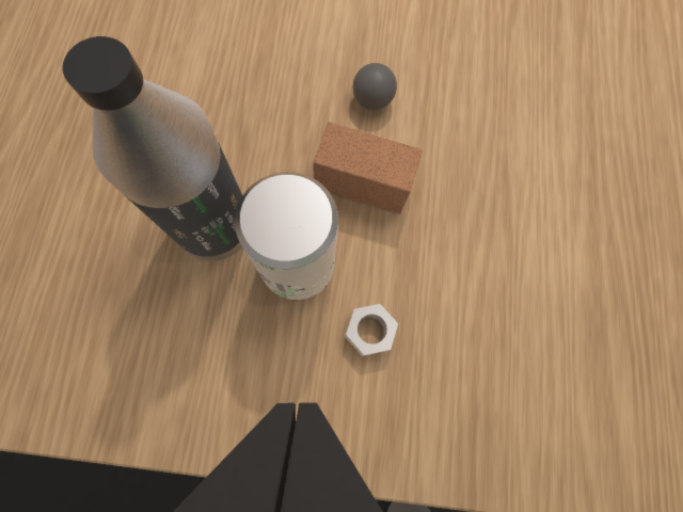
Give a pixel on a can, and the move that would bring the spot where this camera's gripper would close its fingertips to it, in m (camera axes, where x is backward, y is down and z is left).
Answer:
(289, 233), offset (-0.136, -0.066, 0.019)

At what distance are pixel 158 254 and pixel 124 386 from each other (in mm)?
115

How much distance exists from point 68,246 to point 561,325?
44.6 cm

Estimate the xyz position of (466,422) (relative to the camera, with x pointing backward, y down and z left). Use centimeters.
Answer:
(-35.9, 13.9, -10.4)

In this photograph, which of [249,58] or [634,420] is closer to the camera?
[634,420]

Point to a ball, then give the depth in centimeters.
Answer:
[375,86], 39.8 centimeters

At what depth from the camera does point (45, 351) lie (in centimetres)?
36.1

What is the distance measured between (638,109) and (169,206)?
46.9 cm

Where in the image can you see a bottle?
(157, 149)

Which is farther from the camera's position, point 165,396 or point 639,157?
point 639,157

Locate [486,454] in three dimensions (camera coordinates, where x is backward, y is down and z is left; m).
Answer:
(-0.353, 0.163, -0.118)

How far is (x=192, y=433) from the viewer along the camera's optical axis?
0.349 meters

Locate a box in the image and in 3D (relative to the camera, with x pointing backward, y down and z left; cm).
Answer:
[366, 168], at (-36.1, -7.4, -2.1)

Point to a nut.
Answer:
[385,323]

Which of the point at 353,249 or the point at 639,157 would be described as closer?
the point at 353,249

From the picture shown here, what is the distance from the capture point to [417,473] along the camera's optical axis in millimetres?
347

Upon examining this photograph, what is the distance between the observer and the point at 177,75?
438 mm

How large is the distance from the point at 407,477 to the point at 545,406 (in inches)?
5.17

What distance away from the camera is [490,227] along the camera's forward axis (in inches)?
15.99

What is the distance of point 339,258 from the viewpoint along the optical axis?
15.45 inches

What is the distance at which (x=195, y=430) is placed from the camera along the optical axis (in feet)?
1.146

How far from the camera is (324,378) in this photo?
0.364 meters
